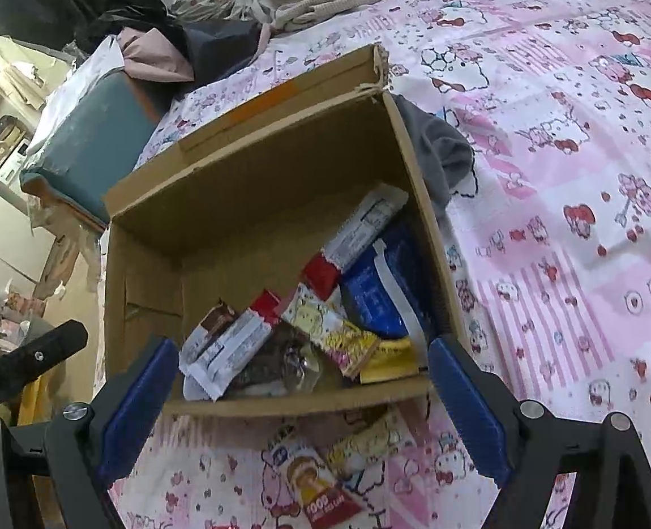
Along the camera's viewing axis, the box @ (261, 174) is 274 millimeters out.
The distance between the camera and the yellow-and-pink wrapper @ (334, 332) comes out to 251 millimeters.
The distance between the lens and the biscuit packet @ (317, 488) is 214 millimeters.
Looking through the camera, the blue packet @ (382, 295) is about 242 millimeters away.
